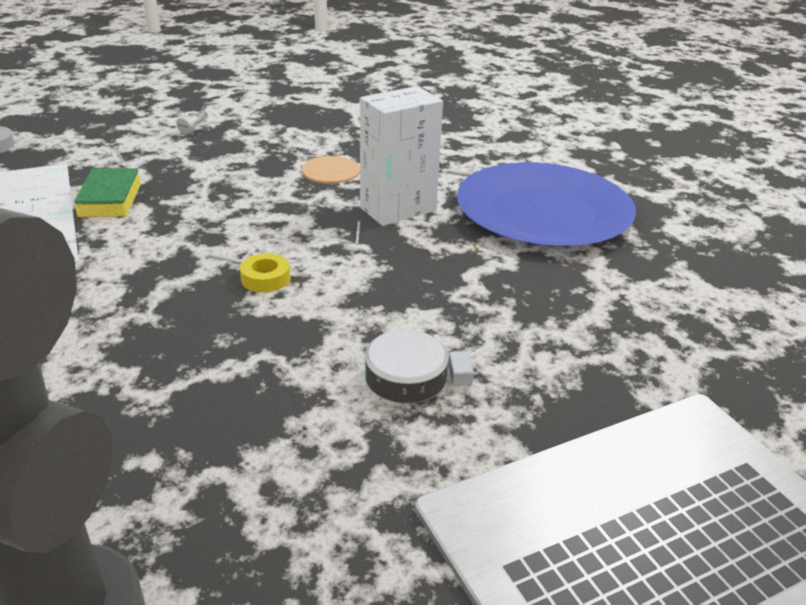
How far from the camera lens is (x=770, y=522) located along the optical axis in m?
0.657

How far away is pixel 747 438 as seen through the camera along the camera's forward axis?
2.426 feet

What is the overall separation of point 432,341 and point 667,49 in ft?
4.211

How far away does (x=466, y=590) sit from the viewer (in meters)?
0.603

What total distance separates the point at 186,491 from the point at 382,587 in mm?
197

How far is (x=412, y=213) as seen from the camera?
1.094 m

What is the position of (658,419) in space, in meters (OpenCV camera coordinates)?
(0.248, 0.114, 0.757)

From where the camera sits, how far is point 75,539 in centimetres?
50.0

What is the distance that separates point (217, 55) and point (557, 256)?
3.230 ft

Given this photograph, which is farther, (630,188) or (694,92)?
(694,92)

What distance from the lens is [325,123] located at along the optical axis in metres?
1.365

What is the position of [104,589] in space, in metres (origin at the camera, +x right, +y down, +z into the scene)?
(-0.213, 0.204, 0.555)

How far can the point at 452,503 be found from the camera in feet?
2.180

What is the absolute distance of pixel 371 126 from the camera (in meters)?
1.019

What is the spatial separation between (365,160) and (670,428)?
1.770ft

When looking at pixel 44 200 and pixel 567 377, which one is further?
pixel 44 200

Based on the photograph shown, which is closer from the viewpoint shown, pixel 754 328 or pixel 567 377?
pixel 567 377
